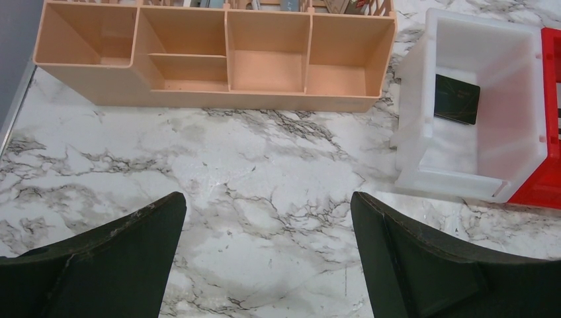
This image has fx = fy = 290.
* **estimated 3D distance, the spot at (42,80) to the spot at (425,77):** 42.4cm.
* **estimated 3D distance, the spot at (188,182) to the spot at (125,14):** 17.6cm.
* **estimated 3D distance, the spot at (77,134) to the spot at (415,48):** 38.9cm.
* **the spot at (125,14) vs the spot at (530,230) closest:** The spot at (125,14).
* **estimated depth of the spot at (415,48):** 31.1cm.
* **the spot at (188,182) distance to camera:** 31.7cm.
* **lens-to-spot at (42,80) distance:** 33.2cm.
